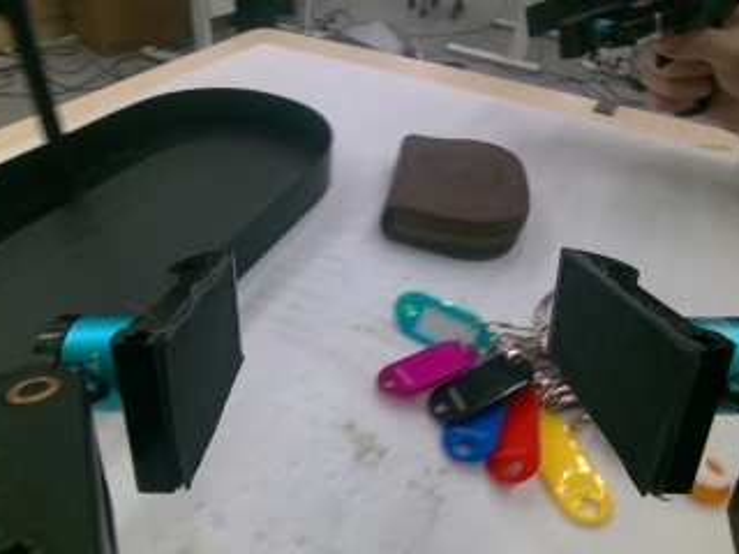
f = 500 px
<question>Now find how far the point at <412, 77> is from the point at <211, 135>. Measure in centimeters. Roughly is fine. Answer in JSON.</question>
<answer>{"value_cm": 24}</answer>
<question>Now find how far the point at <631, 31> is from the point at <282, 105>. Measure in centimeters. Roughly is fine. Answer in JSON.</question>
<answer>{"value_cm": 24}</answer>
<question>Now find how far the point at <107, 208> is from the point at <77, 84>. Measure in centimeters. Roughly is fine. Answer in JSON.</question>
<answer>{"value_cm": 201}</answer>
